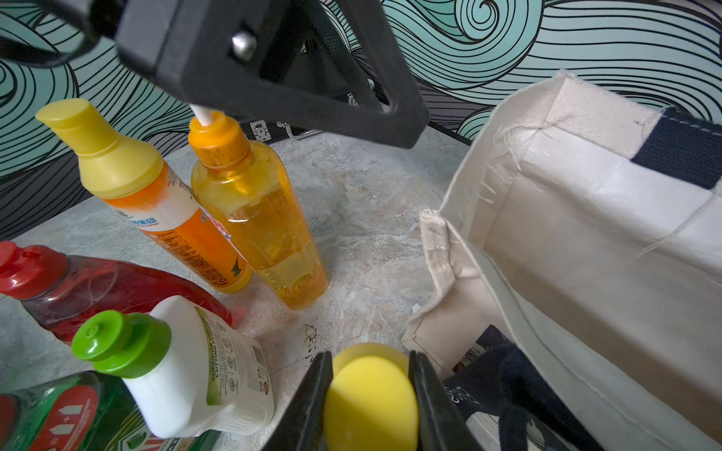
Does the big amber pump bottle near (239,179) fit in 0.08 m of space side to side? Yes
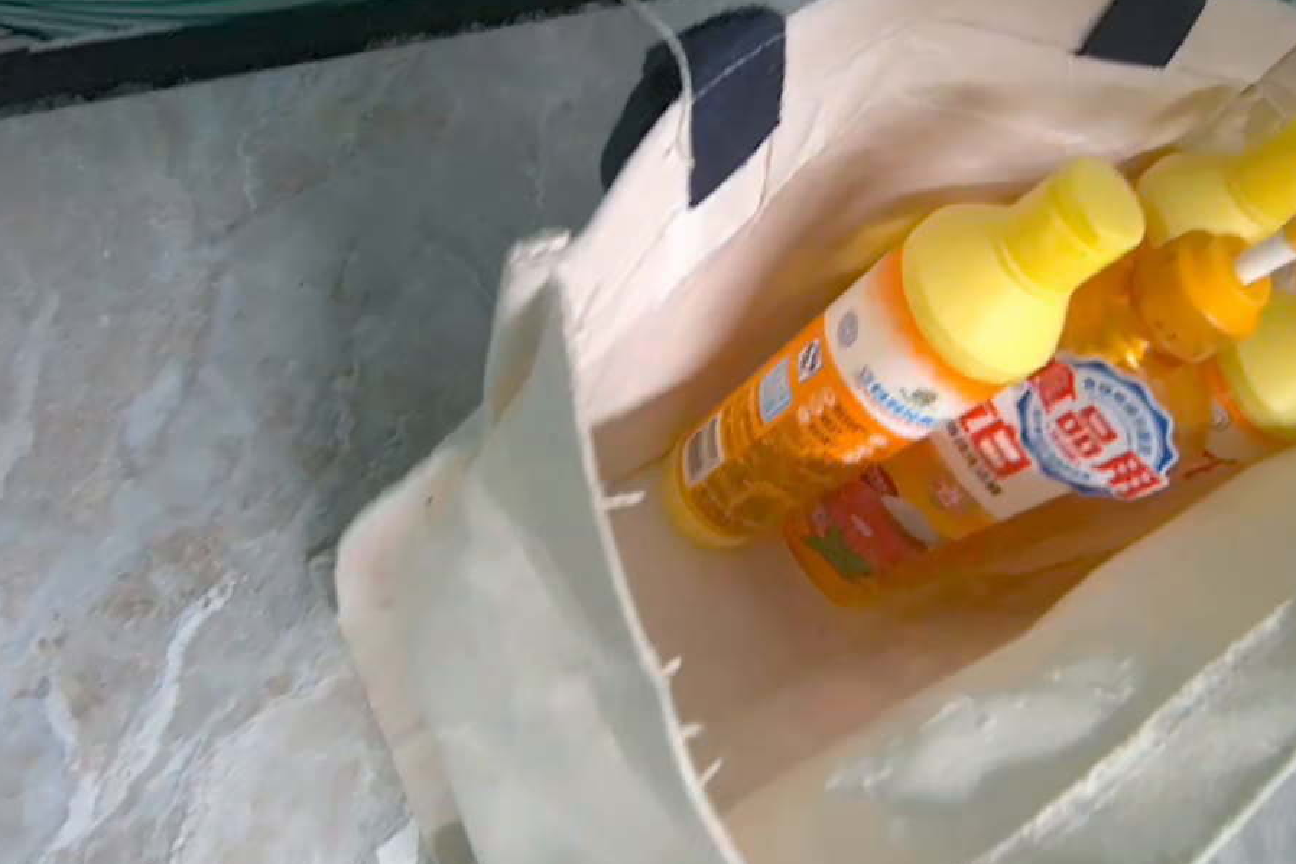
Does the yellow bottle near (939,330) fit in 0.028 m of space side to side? No
